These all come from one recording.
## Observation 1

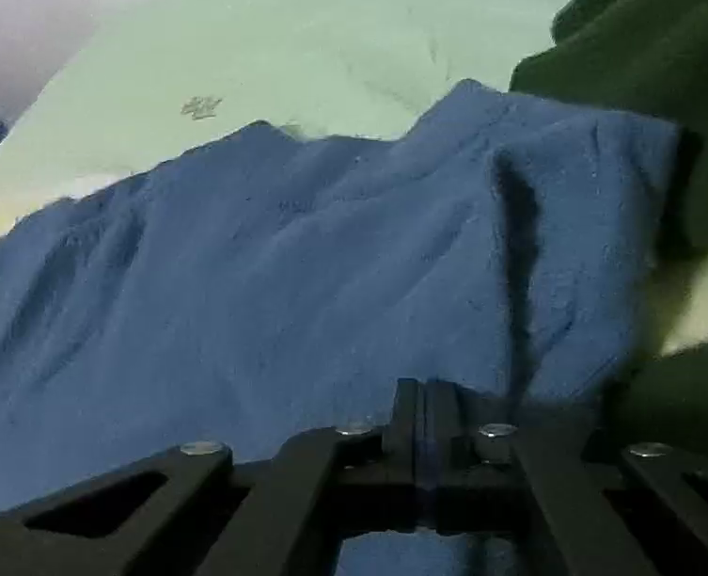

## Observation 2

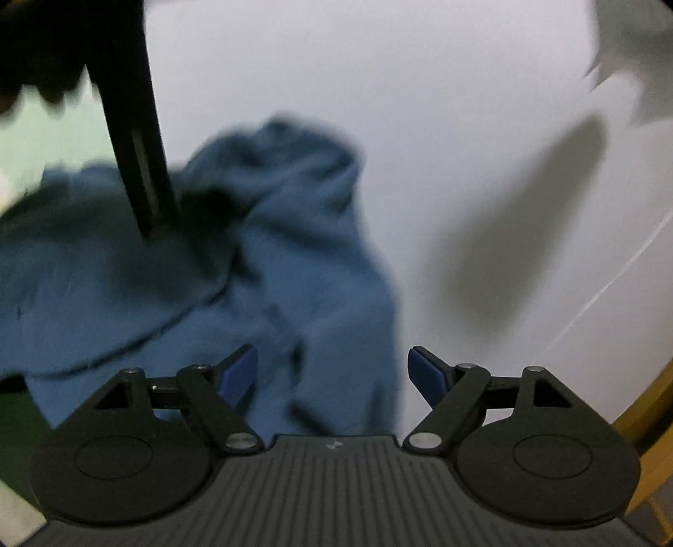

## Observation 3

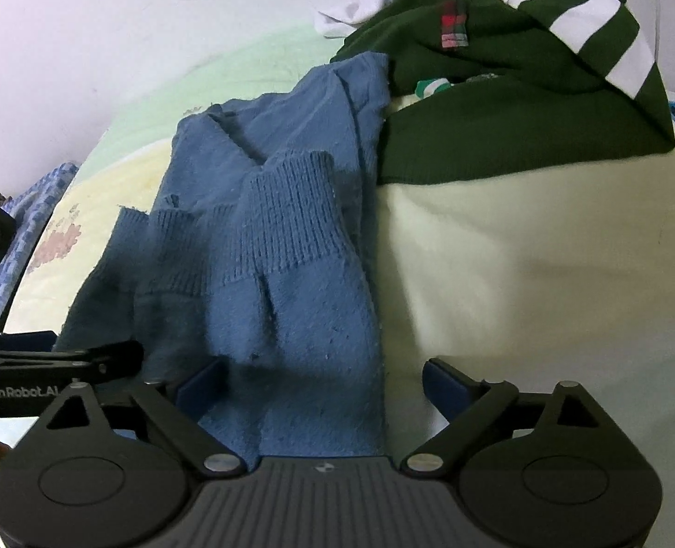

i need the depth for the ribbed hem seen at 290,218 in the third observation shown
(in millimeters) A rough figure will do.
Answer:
146
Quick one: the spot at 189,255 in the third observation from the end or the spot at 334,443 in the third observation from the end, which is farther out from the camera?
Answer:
spot at 189,255 in the third observation from the end
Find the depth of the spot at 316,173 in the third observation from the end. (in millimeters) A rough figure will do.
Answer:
268
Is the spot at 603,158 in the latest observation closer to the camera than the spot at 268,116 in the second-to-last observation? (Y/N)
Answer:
Y
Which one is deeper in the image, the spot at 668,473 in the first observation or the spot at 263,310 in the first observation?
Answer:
spot at 263,310 in the first observation
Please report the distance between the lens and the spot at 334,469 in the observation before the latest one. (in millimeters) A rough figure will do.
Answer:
50
